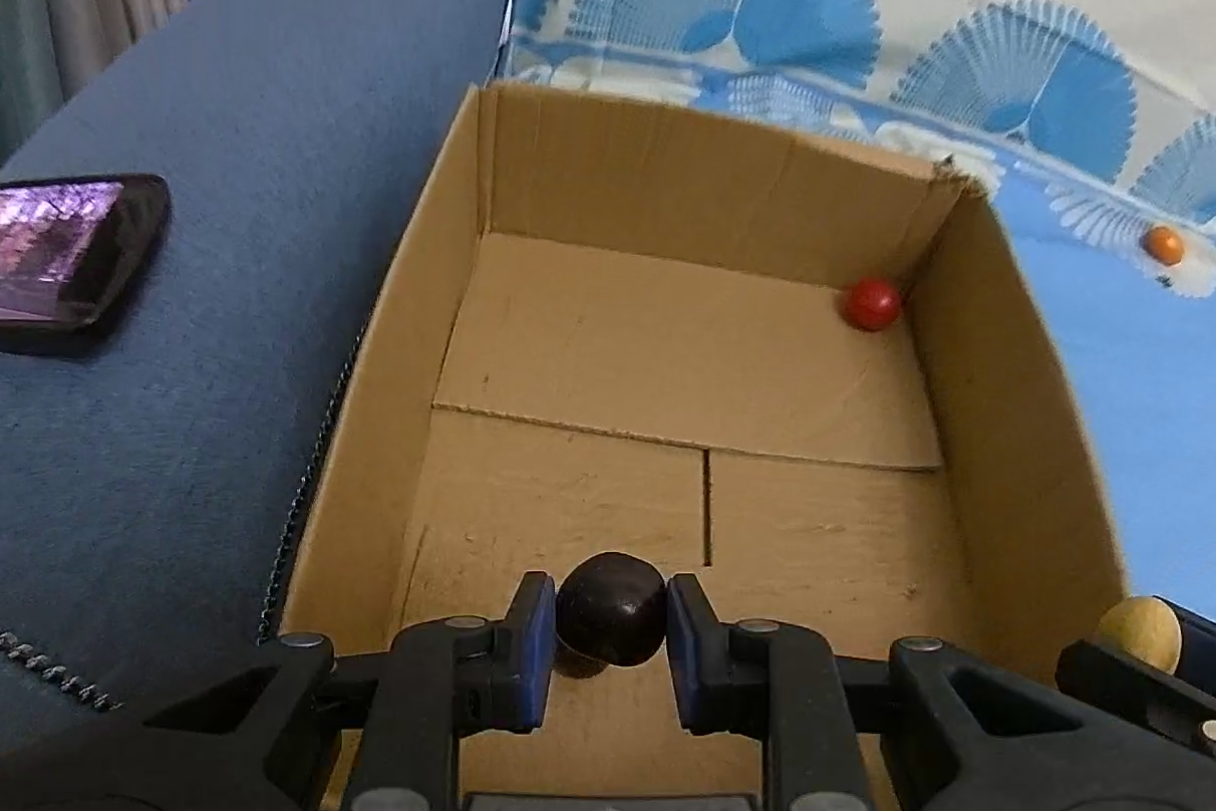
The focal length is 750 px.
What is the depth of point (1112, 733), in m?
0.064
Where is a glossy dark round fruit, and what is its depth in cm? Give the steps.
Location: (615, 597)
Edges: (611, 552), (611, 663)
Size in pixels = 663 − 552 = 111 px
True size ≈ 2.3 cm
Distance from the camera = focal length × true size / size in pixels = 750 × 2.3 / 111 = 15.5 cm
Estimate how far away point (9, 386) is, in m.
0.181
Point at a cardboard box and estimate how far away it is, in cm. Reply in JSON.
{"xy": [610, 348], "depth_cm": 39.5}
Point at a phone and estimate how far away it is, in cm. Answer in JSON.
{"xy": [8, 266], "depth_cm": 19.0}
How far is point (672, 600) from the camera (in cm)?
13.7
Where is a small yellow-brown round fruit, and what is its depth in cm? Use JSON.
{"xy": [1145, 628], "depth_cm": 14.0}
